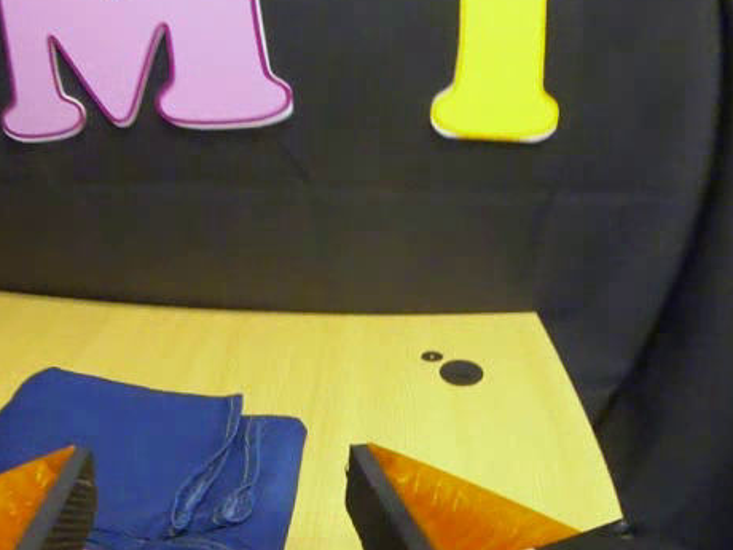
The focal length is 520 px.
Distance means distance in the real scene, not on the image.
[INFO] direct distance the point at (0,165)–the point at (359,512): 64.9 cm
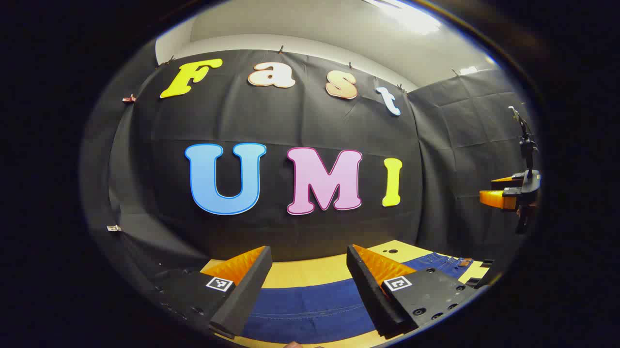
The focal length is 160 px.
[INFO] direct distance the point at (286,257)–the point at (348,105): 95.5 cm
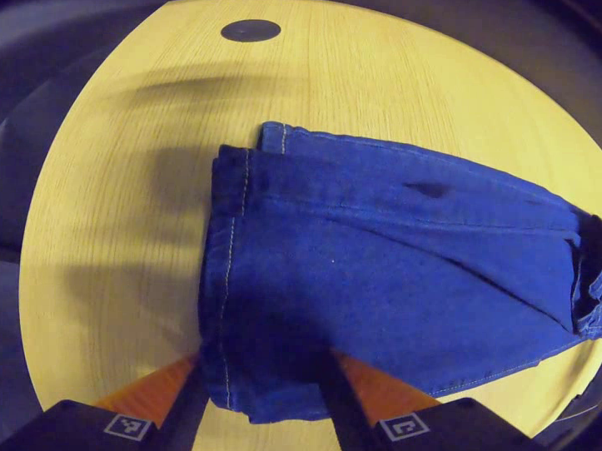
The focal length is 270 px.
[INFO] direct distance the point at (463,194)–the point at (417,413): 14.0 cm
